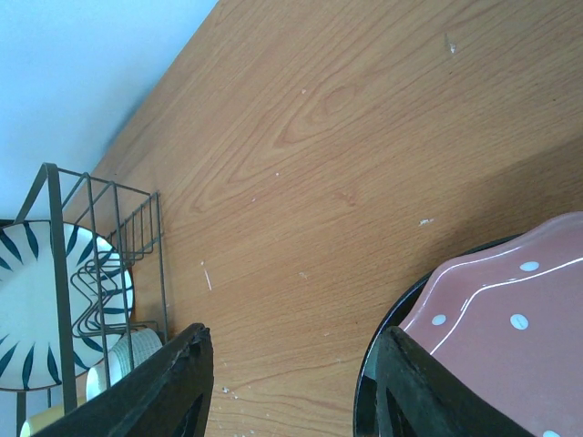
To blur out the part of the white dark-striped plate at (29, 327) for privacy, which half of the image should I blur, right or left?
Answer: left
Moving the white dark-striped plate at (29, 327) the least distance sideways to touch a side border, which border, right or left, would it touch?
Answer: left
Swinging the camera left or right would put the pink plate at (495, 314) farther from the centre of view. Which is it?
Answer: left
